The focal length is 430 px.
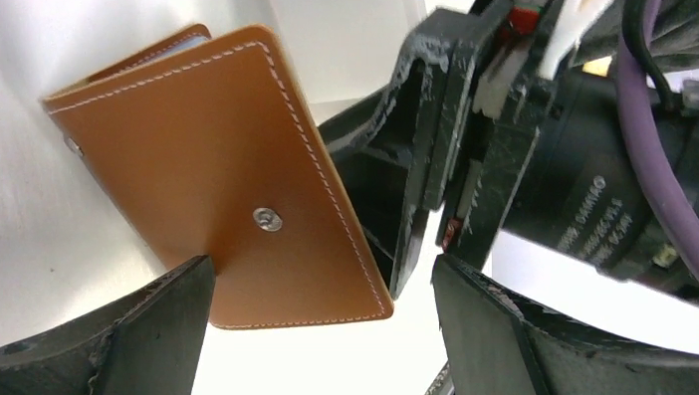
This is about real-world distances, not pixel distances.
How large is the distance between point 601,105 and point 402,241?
0.222 feet

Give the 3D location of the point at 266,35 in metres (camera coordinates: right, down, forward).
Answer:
(-0.019, -0.037, 0.098)

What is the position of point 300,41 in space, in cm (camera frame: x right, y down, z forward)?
(-2.7, -8.4, 23.2)

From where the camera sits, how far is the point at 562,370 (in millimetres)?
69

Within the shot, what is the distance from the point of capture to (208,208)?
5.14 inches

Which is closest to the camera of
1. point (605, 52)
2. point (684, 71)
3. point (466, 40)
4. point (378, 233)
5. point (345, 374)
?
point (466, 40)

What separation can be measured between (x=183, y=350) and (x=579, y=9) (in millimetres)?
129

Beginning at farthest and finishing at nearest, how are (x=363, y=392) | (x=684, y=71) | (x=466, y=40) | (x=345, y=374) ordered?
(x=684, y=71), (x=363, y=392), (x=345, y=374), (x=466, y=40)

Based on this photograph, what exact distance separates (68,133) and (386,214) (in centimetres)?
10.6

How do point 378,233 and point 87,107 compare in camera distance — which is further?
point 378,233

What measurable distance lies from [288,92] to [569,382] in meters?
0.082

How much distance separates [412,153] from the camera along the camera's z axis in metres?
0.126

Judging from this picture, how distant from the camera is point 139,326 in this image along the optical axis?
8.6 cm

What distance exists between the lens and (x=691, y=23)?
1.434 feet

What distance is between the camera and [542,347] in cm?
7.5

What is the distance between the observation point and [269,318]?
0.524ft

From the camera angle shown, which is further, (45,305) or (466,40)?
(45,305)

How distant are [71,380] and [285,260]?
0.080 meters

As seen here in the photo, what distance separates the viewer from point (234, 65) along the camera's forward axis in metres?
0.102

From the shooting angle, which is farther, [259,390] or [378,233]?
[259,390]

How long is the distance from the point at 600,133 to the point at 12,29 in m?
0.169

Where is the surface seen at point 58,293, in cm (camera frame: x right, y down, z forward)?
(-9.4, 3.1, 13.3)

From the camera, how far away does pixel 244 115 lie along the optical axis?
0.109 meters
